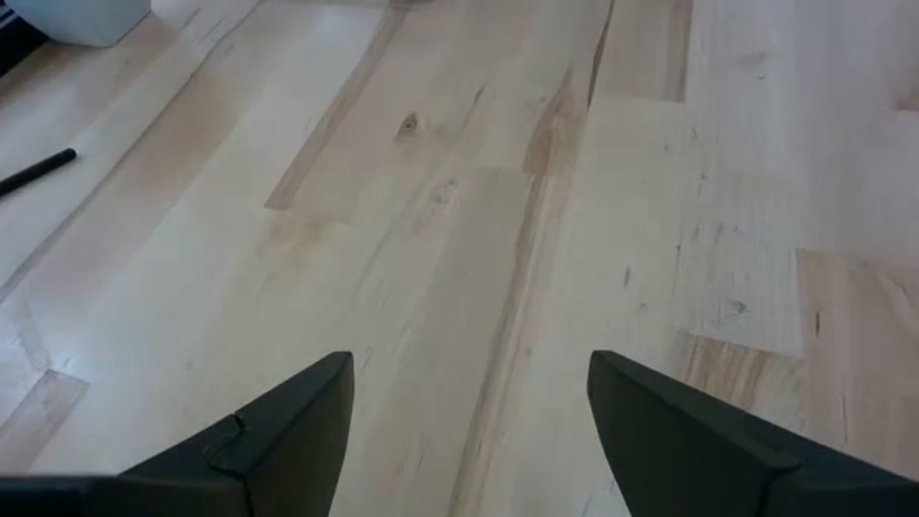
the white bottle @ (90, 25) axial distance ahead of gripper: 24 centimeters
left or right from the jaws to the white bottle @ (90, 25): Left
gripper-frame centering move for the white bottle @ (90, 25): 22 centimeters to the left, then 10 centimeters up
